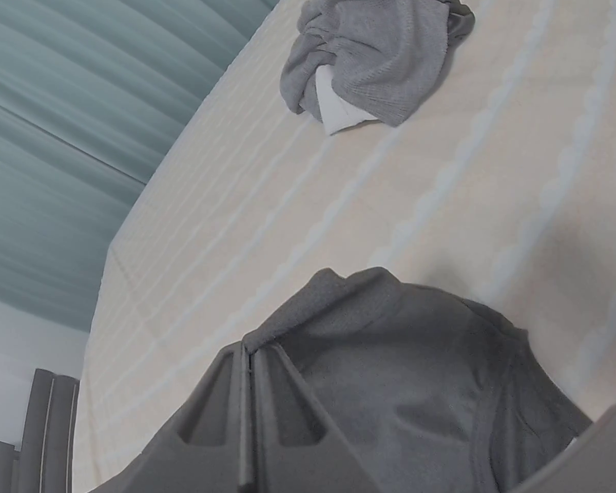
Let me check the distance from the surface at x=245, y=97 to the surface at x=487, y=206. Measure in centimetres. 60.2
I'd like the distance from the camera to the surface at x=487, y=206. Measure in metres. 0.181
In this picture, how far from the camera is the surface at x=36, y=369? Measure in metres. 1.265
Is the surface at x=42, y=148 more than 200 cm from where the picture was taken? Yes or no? no
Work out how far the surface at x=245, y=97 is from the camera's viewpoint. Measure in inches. 23.1
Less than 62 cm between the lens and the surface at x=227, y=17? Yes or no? no
